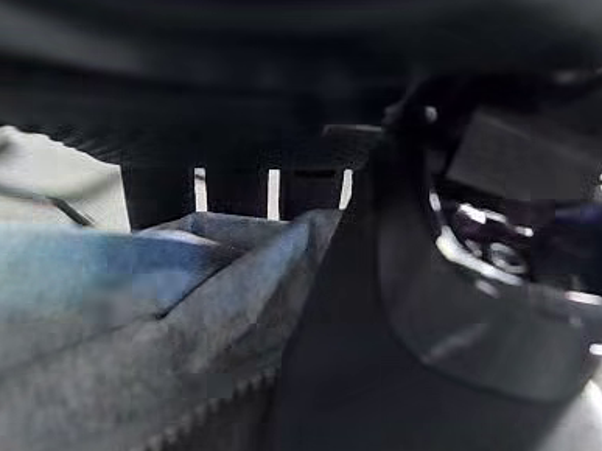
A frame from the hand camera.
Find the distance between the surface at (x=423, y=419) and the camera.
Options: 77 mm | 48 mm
77 mm
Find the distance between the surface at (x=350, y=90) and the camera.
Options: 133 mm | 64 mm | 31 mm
64 mm
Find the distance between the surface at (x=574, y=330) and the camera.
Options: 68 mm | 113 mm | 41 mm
68 mm
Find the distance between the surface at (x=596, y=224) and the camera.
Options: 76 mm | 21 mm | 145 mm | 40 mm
76 mm
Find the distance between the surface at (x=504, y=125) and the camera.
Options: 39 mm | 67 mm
67 mm
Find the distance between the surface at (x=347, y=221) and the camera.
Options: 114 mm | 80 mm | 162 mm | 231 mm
80 mm
